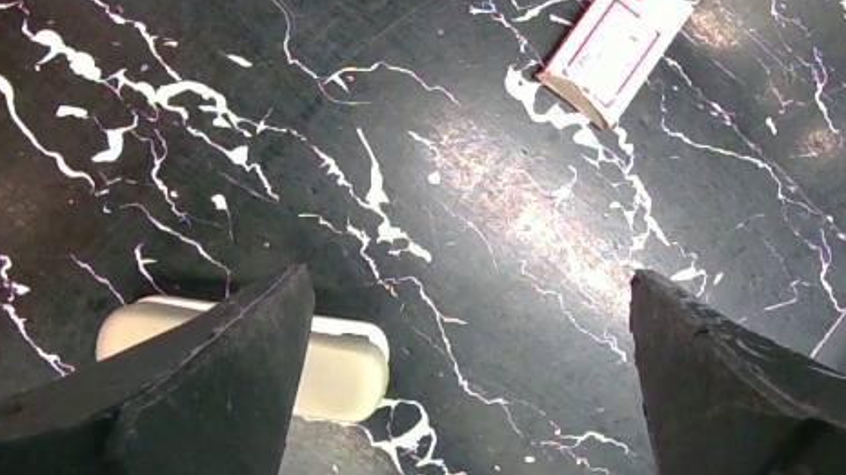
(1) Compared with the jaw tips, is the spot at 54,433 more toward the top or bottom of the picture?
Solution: bottom
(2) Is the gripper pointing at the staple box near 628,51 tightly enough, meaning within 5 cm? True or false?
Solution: false
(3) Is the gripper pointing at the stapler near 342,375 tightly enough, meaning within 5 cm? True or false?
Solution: false
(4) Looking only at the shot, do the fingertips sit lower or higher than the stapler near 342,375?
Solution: higher
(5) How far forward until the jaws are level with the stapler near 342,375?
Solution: 3.1 cm
